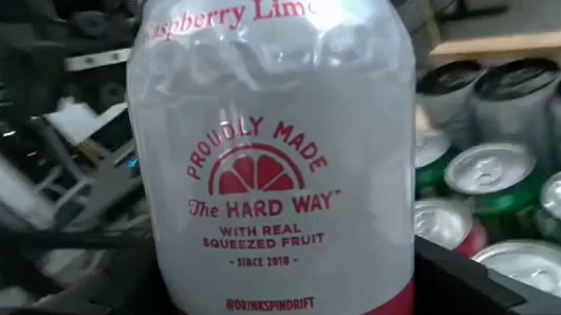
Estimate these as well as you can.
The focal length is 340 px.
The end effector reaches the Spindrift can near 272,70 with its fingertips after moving 0.3 inches to the left, 2.1 inches up and 1.5 inches back.
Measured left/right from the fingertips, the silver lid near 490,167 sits 6.1 inches to the right.
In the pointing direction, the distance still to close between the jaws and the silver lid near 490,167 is 5.2 inches.
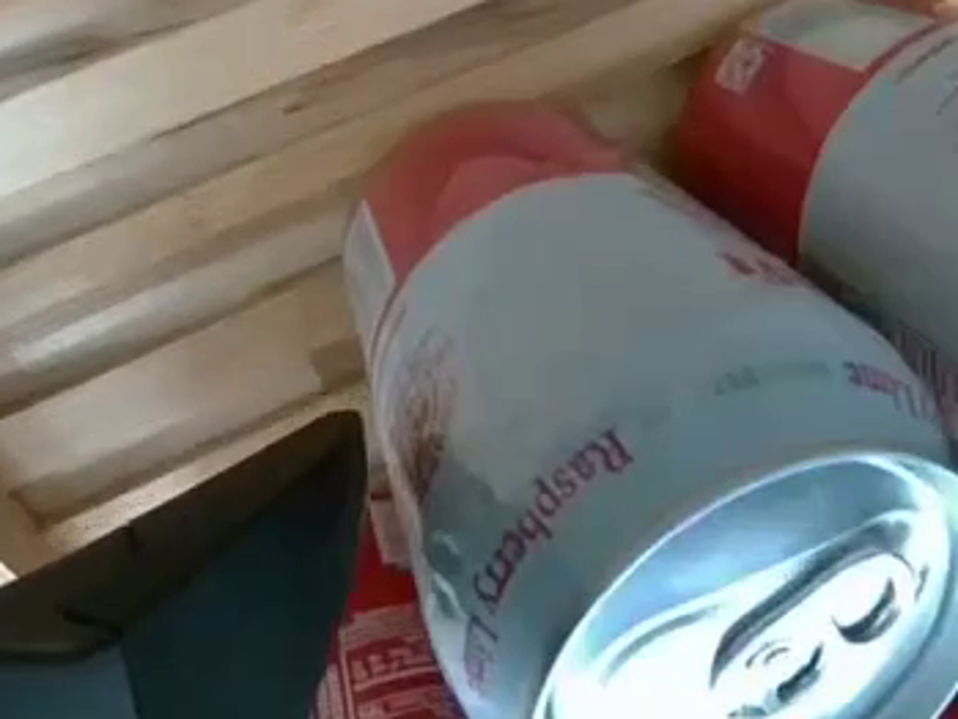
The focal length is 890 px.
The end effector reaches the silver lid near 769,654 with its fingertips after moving 0.3 inches to the right, 0.5 inches down and 0.9 inches back.
